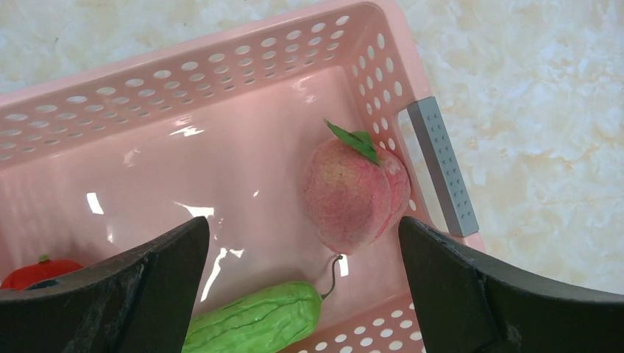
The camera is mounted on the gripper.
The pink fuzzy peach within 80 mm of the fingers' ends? Yes
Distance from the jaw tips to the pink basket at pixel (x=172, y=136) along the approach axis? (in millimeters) Still 94 mm.
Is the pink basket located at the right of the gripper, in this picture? No
